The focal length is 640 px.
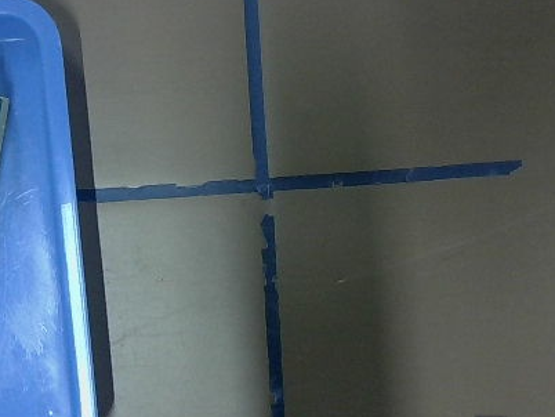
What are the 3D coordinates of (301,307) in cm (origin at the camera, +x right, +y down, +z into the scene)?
(1.7, 7.2, 46.9)

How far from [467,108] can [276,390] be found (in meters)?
0.245

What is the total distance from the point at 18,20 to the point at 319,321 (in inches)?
11.56

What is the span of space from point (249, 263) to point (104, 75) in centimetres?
16.8

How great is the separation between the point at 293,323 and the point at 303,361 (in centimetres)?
2.9

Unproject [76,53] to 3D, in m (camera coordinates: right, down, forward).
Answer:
(-0.140, -0.108, 0.436)

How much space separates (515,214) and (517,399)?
13.8 cm

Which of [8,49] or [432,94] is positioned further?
[432,94]

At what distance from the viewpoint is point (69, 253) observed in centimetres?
42.3

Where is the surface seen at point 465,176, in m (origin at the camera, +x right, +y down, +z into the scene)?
(0.134, -0.023, 0.471)

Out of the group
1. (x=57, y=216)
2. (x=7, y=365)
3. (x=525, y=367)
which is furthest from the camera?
(x=525, y=367)

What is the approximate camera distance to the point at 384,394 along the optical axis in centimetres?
48.2

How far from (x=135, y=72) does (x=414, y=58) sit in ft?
0.643

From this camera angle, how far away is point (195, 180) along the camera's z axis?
17.84 inches

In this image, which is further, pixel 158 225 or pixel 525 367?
pixel 525 367

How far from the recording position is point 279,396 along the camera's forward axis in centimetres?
47.4

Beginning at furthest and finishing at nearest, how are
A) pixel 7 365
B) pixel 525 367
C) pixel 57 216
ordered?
pixel 525 367
pixel 7 365
pixel 57 216

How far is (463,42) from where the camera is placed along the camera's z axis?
0.462 meters

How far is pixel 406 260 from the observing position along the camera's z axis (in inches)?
18.63

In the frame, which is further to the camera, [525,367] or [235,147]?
[525,367]

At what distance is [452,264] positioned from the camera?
18.76 inches

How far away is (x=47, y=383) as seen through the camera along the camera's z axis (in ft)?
1.493

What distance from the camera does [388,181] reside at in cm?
46.6
